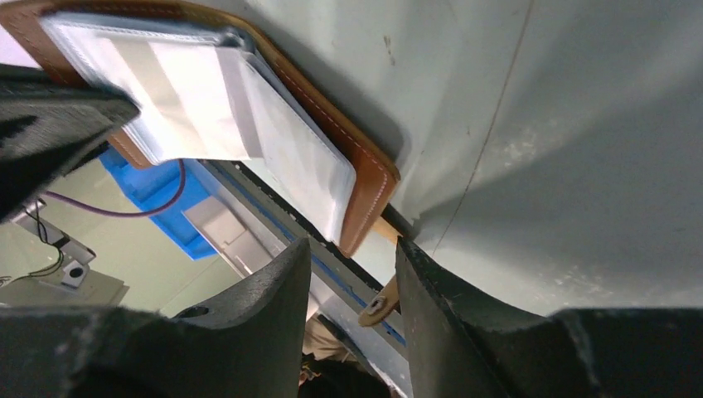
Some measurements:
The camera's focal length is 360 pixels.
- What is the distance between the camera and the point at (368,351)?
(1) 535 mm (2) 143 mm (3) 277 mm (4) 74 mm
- 1
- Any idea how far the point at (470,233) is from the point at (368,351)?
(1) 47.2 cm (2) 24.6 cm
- 1
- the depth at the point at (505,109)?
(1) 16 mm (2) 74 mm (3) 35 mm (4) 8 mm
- 2
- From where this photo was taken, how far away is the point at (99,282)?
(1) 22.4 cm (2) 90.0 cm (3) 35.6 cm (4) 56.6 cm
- 2
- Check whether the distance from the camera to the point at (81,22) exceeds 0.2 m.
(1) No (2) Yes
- 1
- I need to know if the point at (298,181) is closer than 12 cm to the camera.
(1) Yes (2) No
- 2
